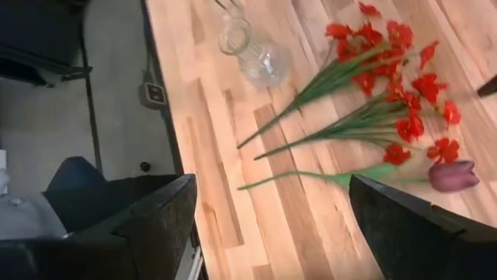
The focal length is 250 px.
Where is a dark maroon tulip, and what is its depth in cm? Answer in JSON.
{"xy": [453, 177], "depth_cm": 30.0}
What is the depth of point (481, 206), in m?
0.308
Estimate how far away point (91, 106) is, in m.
2.110
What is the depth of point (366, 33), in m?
0.377
